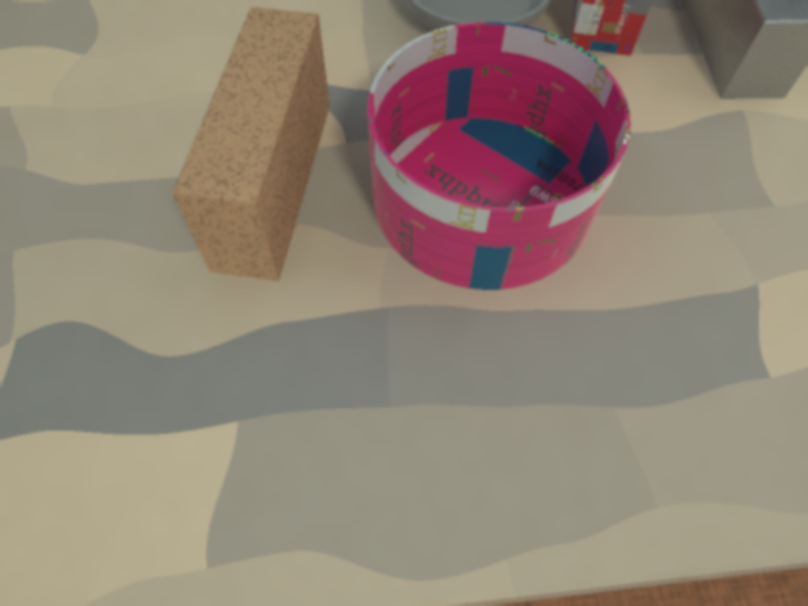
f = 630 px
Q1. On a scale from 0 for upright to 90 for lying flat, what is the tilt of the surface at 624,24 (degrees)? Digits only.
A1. 0

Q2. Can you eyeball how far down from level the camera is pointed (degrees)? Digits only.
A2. 60

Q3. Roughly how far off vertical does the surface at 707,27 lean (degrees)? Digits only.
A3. 0

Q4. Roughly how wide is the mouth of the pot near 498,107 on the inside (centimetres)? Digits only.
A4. 9.7

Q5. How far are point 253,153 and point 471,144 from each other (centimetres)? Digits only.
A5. 11.5

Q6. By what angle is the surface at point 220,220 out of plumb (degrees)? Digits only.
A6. 0

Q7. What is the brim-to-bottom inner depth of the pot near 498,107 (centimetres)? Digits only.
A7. 5.2

